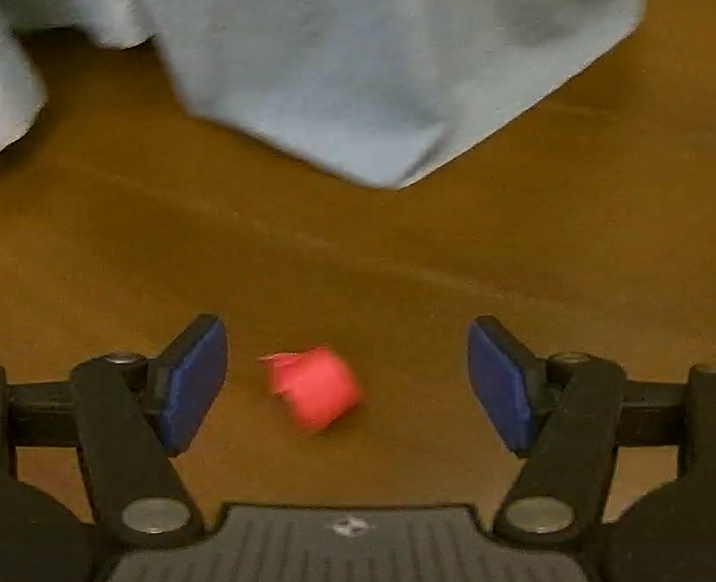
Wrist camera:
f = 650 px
distance the spot at pixel (124, 145) and the spot at pixel (10, 491)
I need it in inches. Leave out the unit.
16.4
Which of the two, the spot at pixel (463, 245) or the spot at pixel (31, 53), is further from the camera?
spot at pixel (31, 53)
Please identify which of the spot at pixel (488, 223) and the spot at pixel (145, 434) is nearest the camera.
spot at pixel (145, 434)
Estimate the distance that separates the spot at pixel (145, 434) and the spot at pixel (488, 223). I need it in inches. Leave out the unit.
11.7
distance camera the spot at pixel (181, 160)
I need it in inches. Leave out the unit.
16.7
